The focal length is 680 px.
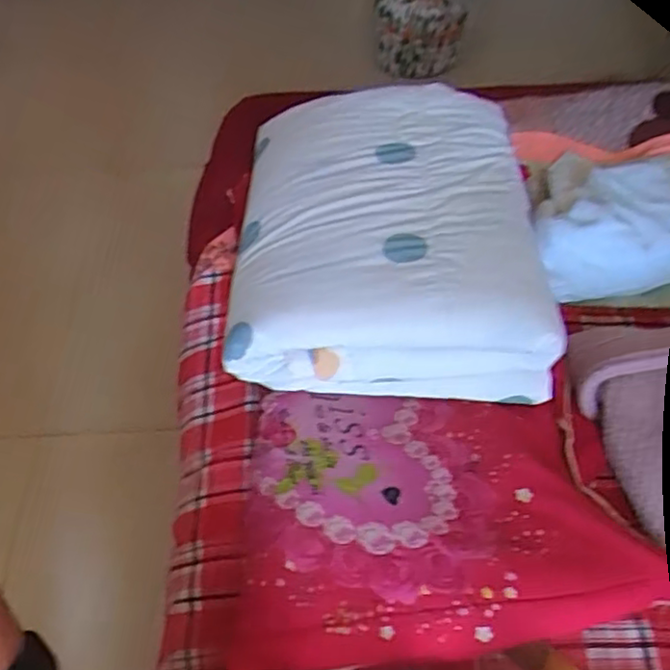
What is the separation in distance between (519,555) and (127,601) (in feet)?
3.44

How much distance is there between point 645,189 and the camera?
0.97 m

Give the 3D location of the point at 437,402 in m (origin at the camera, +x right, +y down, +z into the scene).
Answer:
(0.107, 0.071, 0.708)

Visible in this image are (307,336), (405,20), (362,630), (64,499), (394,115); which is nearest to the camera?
(362,630)

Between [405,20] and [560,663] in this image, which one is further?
[405,20]

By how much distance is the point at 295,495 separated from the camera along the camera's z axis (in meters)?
0.63

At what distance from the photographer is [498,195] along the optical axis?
759 mm

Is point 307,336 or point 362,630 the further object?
point 307,336

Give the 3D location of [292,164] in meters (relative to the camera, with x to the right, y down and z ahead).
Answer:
(-0.051, -0.202, 0.800)

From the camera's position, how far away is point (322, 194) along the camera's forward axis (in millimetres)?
747

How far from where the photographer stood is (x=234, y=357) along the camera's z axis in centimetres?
66.7

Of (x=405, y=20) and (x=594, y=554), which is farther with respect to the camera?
(x=405, y=20)

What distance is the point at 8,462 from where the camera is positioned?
4.571ft

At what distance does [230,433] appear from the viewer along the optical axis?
0.76m

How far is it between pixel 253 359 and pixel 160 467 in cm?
80.0

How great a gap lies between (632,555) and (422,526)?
194 mm

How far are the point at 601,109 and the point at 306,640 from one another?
960 millimetres

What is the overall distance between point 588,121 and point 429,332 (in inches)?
26.92

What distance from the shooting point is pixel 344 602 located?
1.901ft

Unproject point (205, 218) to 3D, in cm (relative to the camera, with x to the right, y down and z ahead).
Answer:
(-19.0, -17.2, 99.7)

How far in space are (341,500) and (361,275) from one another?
0.21 meters

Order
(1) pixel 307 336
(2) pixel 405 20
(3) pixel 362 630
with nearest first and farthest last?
(3) pixel 362 630, (1) pixel 307 336, (2) pixel 405 20

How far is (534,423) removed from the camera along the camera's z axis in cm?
72.2
